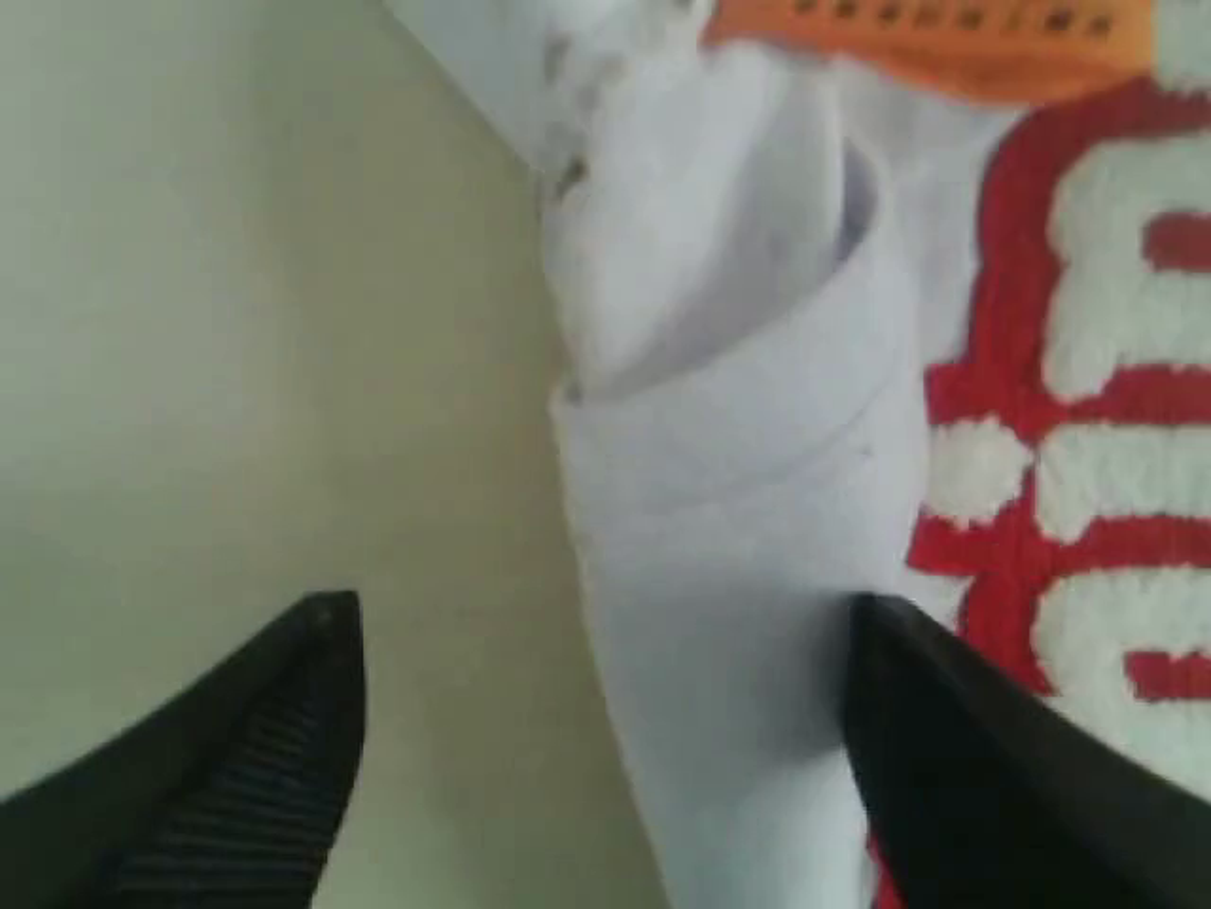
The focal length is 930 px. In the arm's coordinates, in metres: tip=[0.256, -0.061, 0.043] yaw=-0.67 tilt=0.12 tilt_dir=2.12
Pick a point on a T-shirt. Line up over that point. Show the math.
T-shirt: at (740, 493)
Where the gripper would land: (616, 650)
Offset right in the picture ≈ 0.015 m
Offset up in the picture ≈ 0.022 m
Picture right, in the arm's axes = (cos(yaw), sin(yaw)) = (cos(-0.67), sin(-0.67)) = (0.784, -0.621)
Picture up, in the arm's axes = (-sin(yaw), cos(yaw)) = (0.621, 0.784)
Move = offset right × picture right + offset up × picture up = 0.015 × (0.784, -0.621) + 0.022 × (0.621, 0.784) = (0.025, 0.008) m
New position = tip + move = (0.256, -0.061) + (0.025, 0.008) = (0.281, -0.053) m
Distance to move = √(0.025² + 0.008²) = 0.026 m
Lined up already (within 0.02 m)? 0.026 ≥ 0.02, so no
